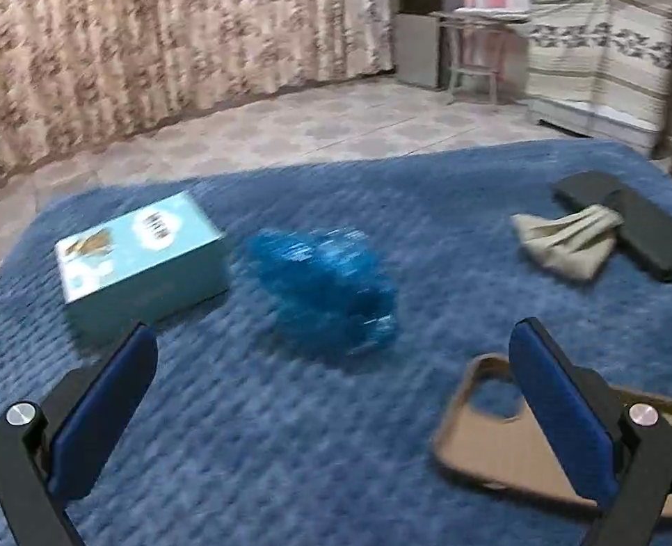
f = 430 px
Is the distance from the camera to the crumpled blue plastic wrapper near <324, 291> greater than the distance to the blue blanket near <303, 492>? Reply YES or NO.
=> YES
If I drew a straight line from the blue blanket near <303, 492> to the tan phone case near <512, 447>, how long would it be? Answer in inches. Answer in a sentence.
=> Measured in 3D, the distance from the blue blanket near <303, 492> to the tan phone case near <512, 447> is 4.0 in.
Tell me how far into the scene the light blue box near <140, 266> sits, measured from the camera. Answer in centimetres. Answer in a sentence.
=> The light blue box near <140, 266> has a depth from the camera of 24.6 cm.
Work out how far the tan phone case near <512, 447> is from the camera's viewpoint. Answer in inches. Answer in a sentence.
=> Relative to the camera, the tan phone case near <512, 447> sits at a depth of 7.4 in.
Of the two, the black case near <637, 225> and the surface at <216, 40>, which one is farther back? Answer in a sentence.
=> Of the black case near <637, 225> and the surface at <216, 40>, the one with the larger depth is the surface at <216, 40>.
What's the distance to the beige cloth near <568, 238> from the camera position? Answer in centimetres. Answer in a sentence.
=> From where the picture was taken, the beige cloth near <568, 238> is about 29.0 cm away.
